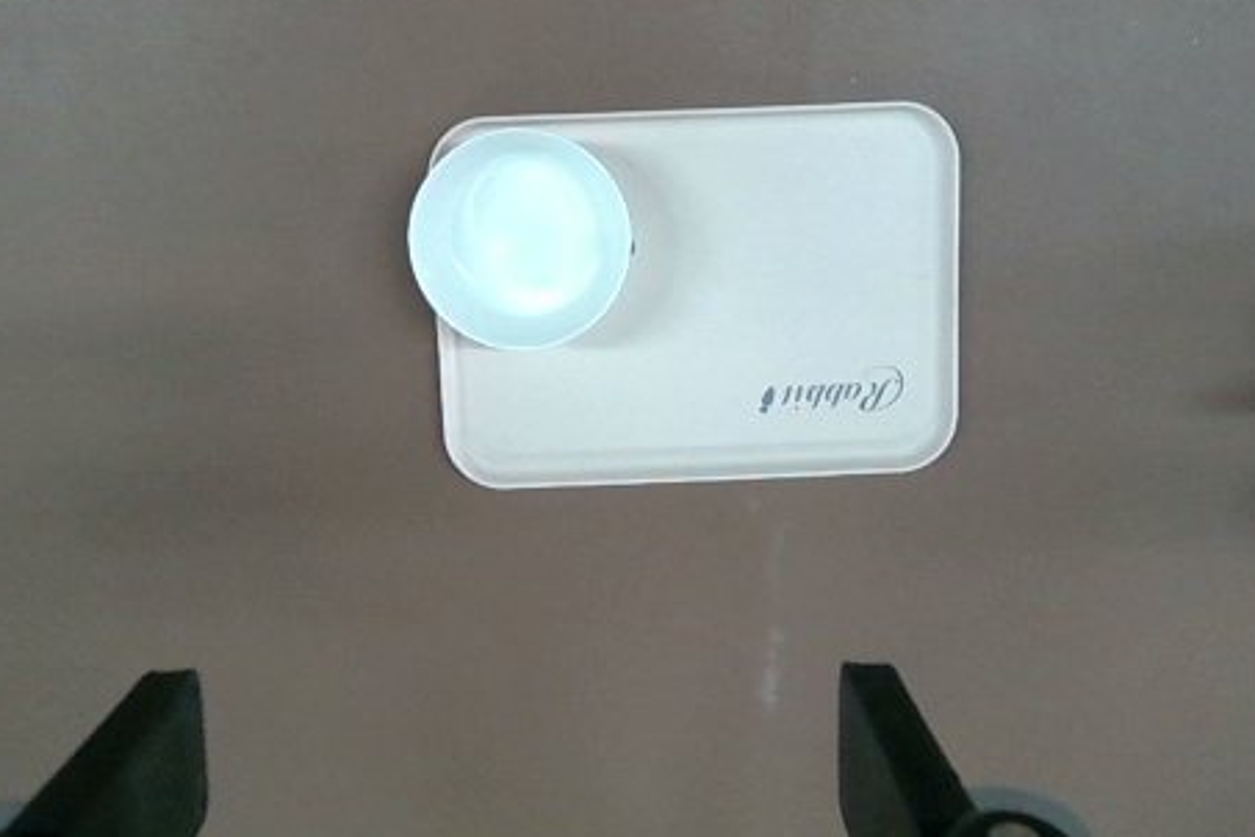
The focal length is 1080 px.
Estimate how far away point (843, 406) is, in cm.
64.2
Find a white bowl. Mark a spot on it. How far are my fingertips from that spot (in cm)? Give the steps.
Where the fingertips would meet: at (525, 687), depth ~ 16.4 cm
White bowl: at (519, 234), depth ~ 61.1 cm
Forward = object depth - fingertip depth = 61.1 - 16.4 = 44.7 cm
Right of the fingertips ~ -3.2 cm
Down from the fingertips ~ -8.9 cm
Distance = sqrt(forward**2 + right**2 + down**2) = sqrt(44.7**2 + (-3.2)**2 + (-8.9)**2) = 45.7 cm
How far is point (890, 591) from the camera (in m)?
0.660
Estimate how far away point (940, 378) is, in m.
0.640
